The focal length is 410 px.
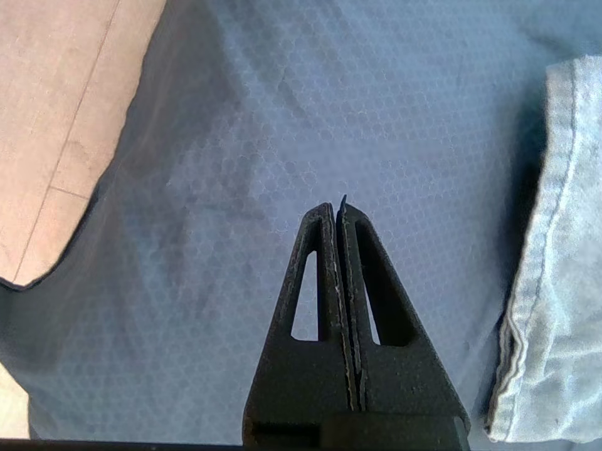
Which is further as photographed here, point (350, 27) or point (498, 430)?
point (498, 430)

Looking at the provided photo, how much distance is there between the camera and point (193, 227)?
21.6cm

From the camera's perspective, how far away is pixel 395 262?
0.26 metres

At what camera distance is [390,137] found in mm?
244

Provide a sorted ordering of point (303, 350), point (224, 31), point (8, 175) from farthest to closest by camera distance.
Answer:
1. point (8, 175)
2. point (224, 31)
3. point (303, 350)

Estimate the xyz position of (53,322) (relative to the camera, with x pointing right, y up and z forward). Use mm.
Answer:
(-150, -59, 240)

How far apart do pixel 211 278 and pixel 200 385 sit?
2.42 inches

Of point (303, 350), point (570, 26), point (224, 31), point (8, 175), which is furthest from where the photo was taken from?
point (8, 175)

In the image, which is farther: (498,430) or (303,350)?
(498,430)

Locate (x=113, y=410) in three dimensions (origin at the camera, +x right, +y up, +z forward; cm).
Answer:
(-10.4, -10.3, 22.0)

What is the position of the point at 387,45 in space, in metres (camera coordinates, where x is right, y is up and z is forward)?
(0.050, 0.105, 0.237)

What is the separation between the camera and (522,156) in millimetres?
291

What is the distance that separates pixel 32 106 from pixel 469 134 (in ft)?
2.10

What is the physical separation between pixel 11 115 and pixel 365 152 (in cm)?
61.8

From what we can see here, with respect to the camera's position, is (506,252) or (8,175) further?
(8,175)

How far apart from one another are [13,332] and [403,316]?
27.9 cm

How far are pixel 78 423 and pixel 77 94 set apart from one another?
1.871 feet

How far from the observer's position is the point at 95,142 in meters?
0.65

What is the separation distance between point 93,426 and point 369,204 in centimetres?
20.2

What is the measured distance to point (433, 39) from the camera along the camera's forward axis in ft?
0.82

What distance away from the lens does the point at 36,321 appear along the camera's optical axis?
26.4 centimetres

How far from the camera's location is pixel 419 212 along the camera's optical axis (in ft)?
0.85

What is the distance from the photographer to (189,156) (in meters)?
0.22
